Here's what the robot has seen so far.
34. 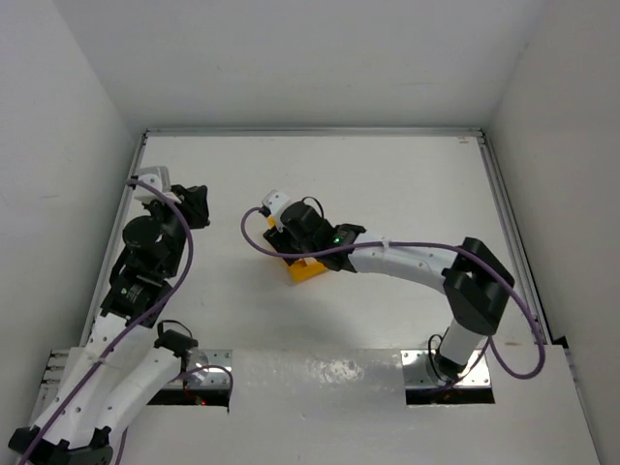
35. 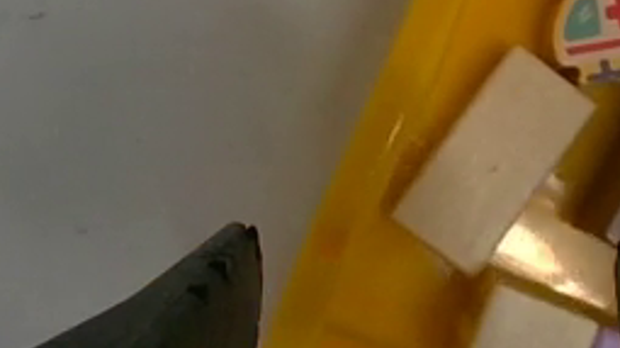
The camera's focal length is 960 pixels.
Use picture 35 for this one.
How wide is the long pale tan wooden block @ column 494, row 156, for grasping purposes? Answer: 2.9 centimetres
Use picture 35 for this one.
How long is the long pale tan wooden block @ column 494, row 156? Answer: 5.8 centimetres
